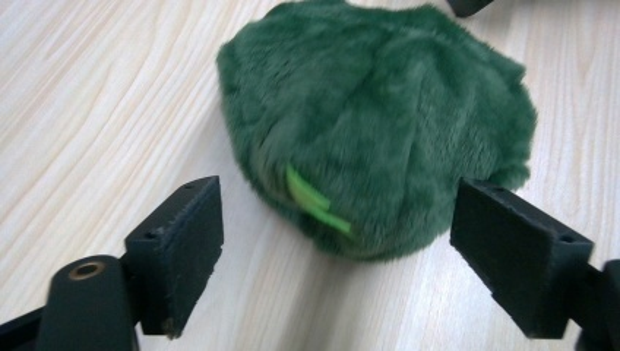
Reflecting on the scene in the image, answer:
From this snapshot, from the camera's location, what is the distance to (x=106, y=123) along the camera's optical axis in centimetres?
20.2

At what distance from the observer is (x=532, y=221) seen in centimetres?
6.9

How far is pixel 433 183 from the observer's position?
0.121 m

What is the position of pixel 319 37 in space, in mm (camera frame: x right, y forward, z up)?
(4, 140, 61)

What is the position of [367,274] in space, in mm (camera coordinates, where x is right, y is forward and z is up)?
(30, 165, -51)

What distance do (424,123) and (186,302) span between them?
0.098m

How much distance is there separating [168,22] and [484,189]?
243 mm

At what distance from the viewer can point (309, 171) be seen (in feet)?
0.339

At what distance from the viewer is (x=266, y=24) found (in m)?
0.155

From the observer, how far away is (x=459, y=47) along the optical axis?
0.132 meters

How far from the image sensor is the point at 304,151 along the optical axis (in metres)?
0.103

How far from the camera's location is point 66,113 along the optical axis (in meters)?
0.205

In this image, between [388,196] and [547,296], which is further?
[388,196]

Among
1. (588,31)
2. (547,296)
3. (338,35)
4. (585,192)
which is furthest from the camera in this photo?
(588,31)

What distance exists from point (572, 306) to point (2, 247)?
247 millimetres

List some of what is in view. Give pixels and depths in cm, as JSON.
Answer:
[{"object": "plush toy", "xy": [380, 125], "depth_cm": 11.0}]

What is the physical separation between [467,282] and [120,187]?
0.199 m

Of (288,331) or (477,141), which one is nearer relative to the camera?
(477,141)
